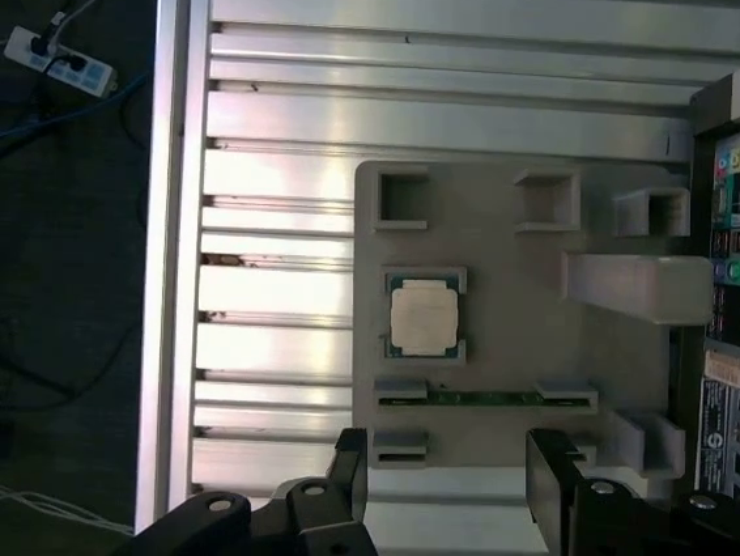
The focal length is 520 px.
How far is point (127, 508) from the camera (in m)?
1.165
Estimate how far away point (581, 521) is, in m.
0.101
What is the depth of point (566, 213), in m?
0.322
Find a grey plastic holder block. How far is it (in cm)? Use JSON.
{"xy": [651, 209], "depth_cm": 33.7}
